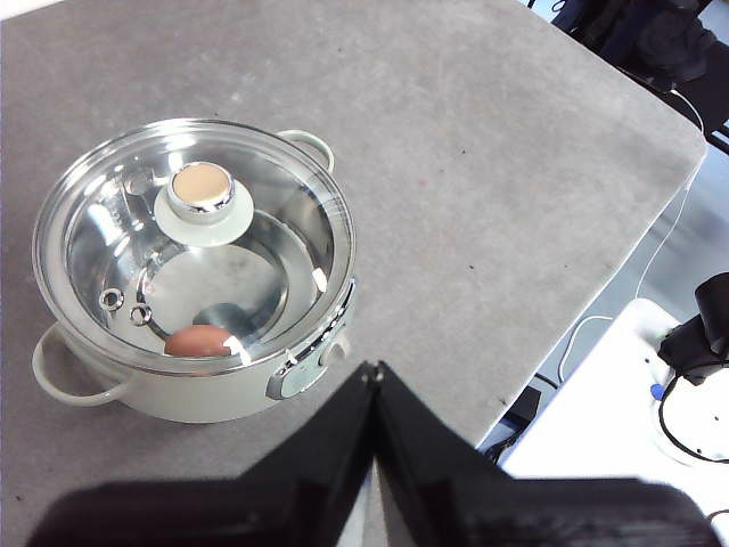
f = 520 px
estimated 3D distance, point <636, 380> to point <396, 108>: 46 centimetres
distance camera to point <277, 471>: 8 centimetres
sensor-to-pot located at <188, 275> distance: 52 centimetres
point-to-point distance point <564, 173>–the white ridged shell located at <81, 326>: Not in the image
